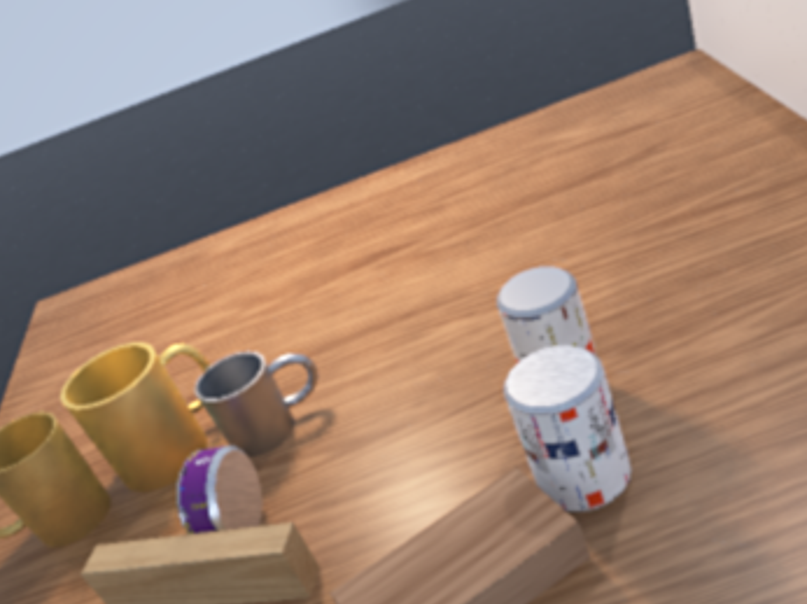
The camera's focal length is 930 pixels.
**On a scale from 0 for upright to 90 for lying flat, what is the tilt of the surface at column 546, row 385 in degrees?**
Around 90°.

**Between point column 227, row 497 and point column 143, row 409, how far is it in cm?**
Around 14.9 centimetres.

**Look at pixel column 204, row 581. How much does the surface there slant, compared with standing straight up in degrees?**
Around 0°.

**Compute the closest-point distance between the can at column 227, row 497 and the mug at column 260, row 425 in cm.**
Around 5.1 centimetres.

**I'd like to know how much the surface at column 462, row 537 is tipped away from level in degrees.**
Around 0°.

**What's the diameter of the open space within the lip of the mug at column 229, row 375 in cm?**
Around 6.5 centimetres.

